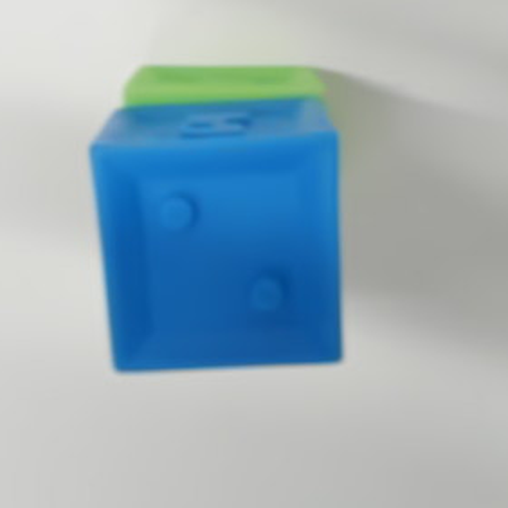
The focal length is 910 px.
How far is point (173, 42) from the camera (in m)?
0.296
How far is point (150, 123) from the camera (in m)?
0.219
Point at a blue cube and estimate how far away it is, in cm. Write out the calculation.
Location: (215, 191)
Endpoints: (101, 239), (337, 228)
Span in the image = √((337 - 101)² + (239 - 228)²) = 236 px
True span ≈ 5.2 cm
Distance from the camera = focal length · true span / span in the image = 910 · 5.2 / 236 = 20.1 cm
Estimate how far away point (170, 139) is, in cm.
20.0
